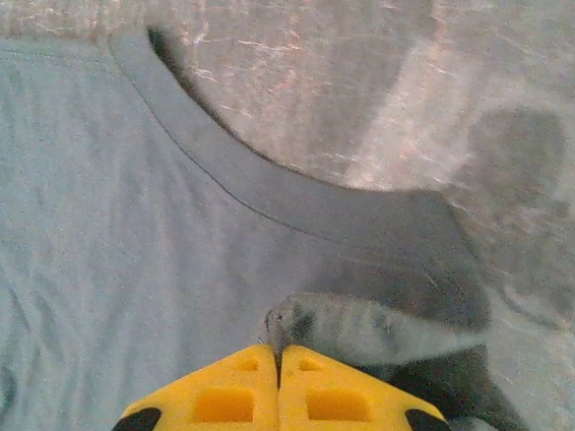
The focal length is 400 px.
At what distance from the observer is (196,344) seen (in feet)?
0.776

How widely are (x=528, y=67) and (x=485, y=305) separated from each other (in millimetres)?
89

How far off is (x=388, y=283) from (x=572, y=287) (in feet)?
0.218

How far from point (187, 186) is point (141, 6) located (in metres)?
0.102

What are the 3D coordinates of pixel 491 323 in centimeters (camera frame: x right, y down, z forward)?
(8.1, 4.3, 15.7)

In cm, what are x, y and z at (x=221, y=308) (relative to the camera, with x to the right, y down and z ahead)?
(-3.7, 5.2, 22.3)

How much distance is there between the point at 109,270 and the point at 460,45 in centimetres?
24.1

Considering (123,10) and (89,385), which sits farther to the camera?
(89,385)

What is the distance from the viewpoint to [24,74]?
275 millimetres

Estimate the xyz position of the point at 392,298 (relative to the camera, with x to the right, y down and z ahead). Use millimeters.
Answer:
(46, 36, 175)

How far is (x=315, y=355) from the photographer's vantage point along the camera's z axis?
0.083m

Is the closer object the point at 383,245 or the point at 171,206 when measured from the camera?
the point at 383,245

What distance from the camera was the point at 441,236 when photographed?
16.0cm

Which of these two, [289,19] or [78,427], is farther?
[78,427]

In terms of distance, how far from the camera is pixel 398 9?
155 millimetres

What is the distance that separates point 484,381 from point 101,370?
256 mm

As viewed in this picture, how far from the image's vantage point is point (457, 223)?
0.157 meters

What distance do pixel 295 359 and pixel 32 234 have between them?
299 mm

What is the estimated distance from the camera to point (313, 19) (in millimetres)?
171

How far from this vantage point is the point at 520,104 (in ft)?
0.462

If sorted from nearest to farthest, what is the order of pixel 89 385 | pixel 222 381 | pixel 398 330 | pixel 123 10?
pixel 222 381 < pixel 398 330 < pixel 123 10 < pixel 89 385

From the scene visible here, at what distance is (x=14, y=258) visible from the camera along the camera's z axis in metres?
0.322

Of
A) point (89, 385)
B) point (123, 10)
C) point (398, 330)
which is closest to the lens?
point (398, 330)
